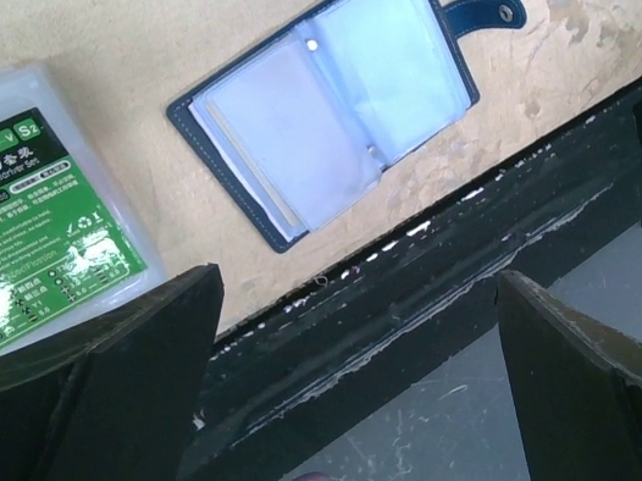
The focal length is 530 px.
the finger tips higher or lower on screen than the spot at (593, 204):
lower
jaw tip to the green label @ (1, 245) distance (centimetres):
15.2
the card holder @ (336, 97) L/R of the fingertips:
left
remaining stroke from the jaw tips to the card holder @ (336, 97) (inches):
5.8
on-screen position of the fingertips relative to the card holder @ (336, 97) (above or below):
below
